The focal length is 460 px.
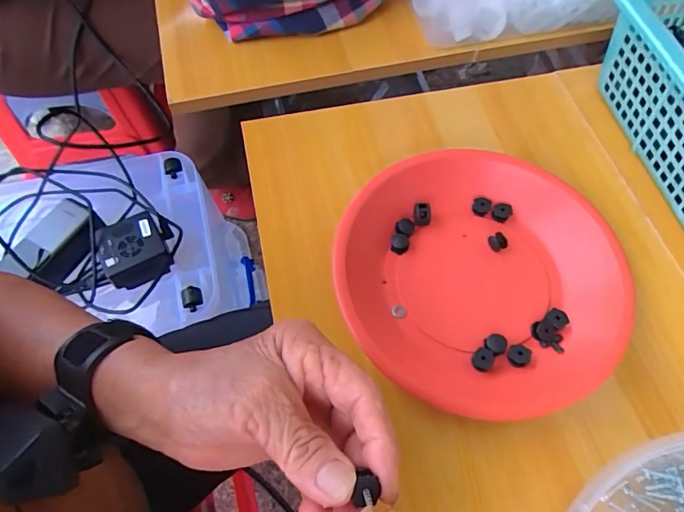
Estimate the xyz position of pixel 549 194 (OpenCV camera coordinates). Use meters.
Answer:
(0.151, -0.045, 0.331)

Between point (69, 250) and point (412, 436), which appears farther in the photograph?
point (69, 250)

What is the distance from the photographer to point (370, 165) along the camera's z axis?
0.394m

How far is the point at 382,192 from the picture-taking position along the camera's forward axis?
340 millimetres

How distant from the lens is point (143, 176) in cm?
65.5

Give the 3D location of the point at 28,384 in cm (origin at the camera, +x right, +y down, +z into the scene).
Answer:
(-17.5, 7.2, 25.5)

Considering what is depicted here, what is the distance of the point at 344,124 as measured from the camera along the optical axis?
1.299 ft

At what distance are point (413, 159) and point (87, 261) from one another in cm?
45.1

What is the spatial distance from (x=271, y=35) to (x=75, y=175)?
0.372 metres

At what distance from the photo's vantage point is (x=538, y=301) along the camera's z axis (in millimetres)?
316

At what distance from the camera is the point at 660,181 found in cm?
35.3

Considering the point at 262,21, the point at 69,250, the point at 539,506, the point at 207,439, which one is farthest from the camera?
the point at 69,250

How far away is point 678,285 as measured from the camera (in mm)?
341

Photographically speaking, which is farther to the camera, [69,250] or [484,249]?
[69,250]

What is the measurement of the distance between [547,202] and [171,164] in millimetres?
520

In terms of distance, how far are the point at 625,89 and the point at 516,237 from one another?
0.527 ft

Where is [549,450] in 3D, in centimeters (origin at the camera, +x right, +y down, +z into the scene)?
(12.5, 11.8, 27.5)

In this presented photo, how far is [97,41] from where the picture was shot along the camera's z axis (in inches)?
21.65

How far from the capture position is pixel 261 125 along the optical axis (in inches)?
15.48

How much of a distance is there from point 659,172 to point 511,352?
0.194 meters

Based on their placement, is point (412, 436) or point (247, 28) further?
point (247, 28)

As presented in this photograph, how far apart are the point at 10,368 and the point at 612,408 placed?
1.190ft

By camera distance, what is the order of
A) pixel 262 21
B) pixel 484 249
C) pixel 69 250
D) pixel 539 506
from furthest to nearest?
pixel 69 250 → pixel 262 21 → pixel 484 249 → pixel 539 506
